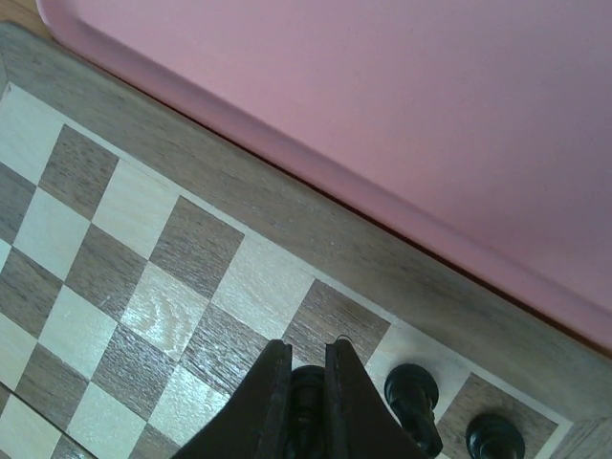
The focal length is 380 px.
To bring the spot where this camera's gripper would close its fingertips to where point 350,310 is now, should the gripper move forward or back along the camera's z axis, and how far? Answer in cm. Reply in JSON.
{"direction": "forward", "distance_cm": 3.7}

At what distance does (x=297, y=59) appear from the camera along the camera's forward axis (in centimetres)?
15.3

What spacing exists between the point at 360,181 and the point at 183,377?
10.5 centimetres

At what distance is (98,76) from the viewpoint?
0.15 m

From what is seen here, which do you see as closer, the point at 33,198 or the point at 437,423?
the point at 437,423

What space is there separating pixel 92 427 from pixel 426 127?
0.18 m

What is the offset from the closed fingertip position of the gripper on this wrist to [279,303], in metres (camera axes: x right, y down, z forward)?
(-0.011, -0.006, 0.043)

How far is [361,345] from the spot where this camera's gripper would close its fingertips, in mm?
42

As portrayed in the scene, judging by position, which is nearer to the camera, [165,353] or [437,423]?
[437,423]

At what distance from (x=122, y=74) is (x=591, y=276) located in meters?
0.20

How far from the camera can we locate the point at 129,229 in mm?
150

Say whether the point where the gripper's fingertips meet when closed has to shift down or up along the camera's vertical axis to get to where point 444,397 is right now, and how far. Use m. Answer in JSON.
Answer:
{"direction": "down", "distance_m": 0.024}

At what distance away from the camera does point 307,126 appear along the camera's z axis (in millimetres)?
153

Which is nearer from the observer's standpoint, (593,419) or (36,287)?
(593,419)

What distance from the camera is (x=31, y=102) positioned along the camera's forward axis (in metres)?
0.16

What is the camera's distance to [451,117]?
5.56 inches

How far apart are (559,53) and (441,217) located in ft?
0.23

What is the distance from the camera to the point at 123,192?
150 millimetres

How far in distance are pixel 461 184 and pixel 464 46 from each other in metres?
0.05

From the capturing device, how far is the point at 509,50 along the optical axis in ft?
0.45

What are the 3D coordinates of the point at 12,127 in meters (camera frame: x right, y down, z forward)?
(-0.126, -0.043, 0.159)

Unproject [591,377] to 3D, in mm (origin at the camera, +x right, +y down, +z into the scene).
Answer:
(90, 47, 117)

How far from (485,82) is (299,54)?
7.3 cm

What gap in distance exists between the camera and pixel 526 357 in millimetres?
121

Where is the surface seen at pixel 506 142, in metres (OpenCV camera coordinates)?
(0.074, -0.032, 0.138)
